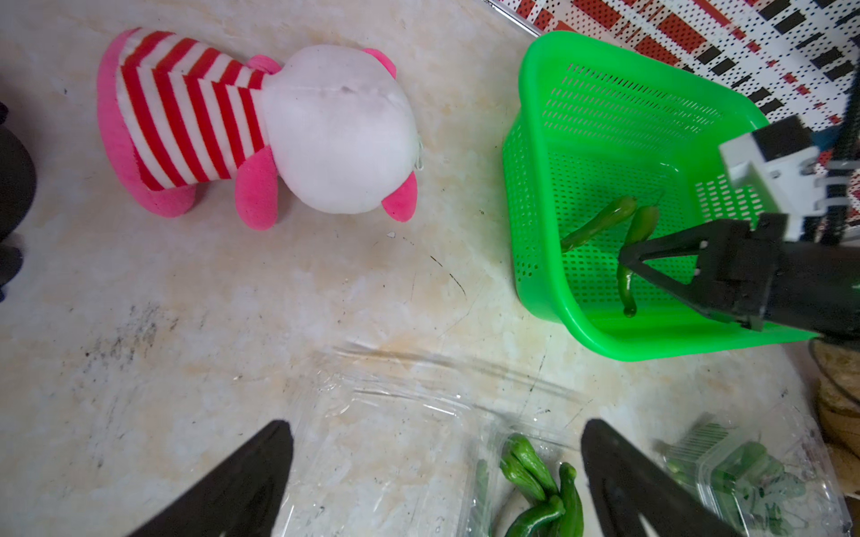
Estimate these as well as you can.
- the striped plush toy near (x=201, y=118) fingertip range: 8.0in
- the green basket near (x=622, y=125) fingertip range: 15.9in
